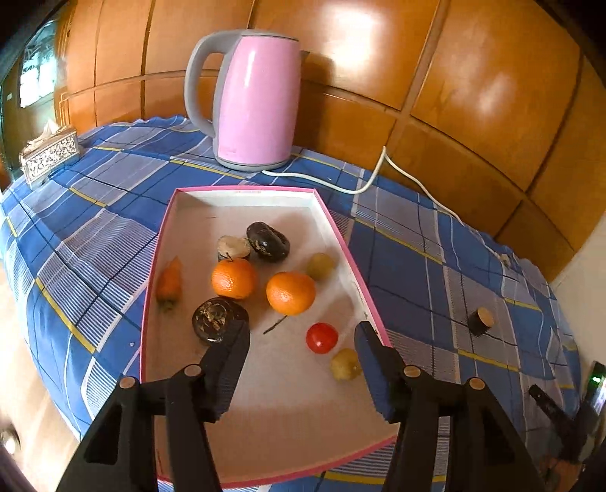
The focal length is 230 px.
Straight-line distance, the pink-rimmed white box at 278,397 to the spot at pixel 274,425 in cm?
2.3

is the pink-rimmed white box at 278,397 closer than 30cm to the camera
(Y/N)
Y

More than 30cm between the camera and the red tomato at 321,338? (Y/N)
N

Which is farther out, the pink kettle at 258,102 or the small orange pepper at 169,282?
pink kettle

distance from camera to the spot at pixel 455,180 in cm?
42.7

